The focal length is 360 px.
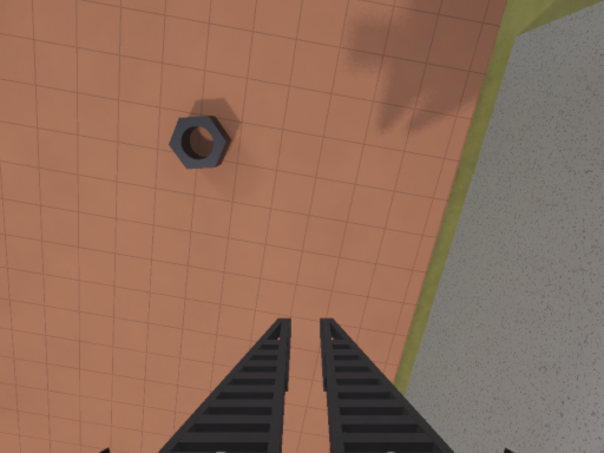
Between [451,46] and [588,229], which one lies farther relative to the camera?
[588,229]

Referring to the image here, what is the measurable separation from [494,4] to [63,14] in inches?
10.41

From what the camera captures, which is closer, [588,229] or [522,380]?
[588,229]

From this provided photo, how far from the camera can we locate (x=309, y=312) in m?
0.279

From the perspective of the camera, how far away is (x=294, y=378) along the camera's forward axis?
0.976 feet

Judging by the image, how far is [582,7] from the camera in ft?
2.761

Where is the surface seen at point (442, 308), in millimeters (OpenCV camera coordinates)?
(389, 226, 999)

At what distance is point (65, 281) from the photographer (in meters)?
0.279

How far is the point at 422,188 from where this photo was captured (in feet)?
0.817

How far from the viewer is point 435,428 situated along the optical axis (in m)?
0.919

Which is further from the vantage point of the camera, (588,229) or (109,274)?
(588,229)

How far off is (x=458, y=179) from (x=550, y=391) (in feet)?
1.810

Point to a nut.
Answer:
[186,149]

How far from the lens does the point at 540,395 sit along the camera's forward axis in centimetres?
58.7

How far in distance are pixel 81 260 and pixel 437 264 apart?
0.946 meters

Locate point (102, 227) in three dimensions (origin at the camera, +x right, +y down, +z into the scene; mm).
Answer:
(-147, 0, 265)

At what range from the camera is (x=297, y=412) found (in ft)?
1.008

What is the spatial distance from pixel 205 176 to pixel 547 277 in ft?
2.040
